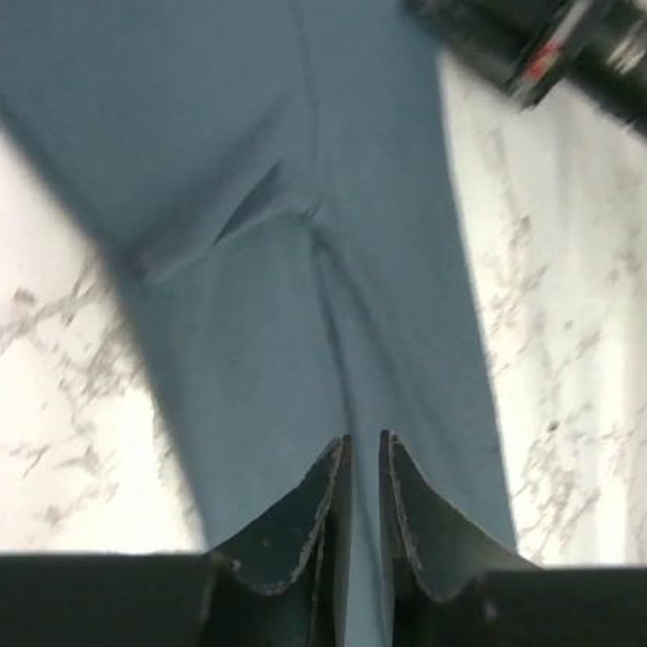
[INFO] the cloth at pixel column 245, row 151 lateral side relative to the gripper: Left
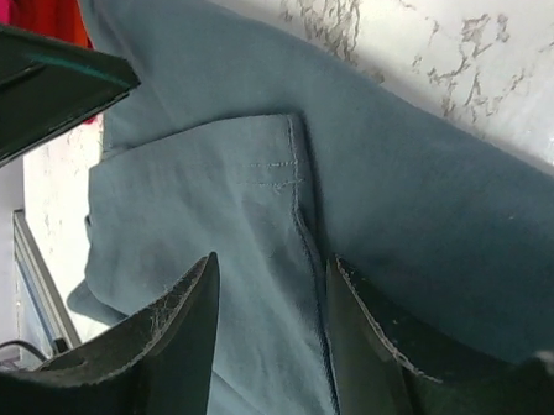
[INFO] the cloth at pixel column 516, row 263 lateral side relative to the gripper: Right
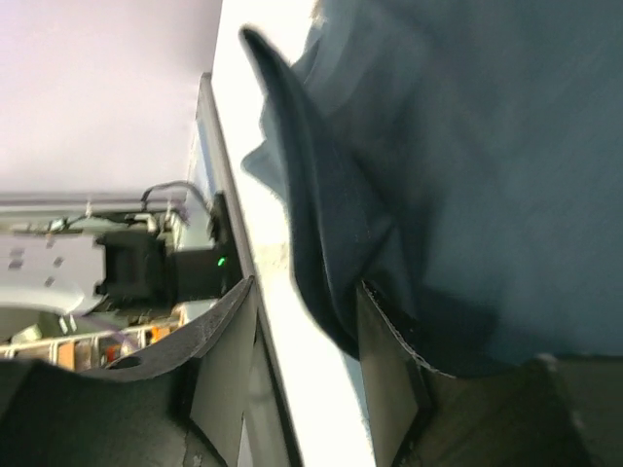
[INFO] the cloth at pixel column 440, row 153 lateral side relative to the gripper: Right
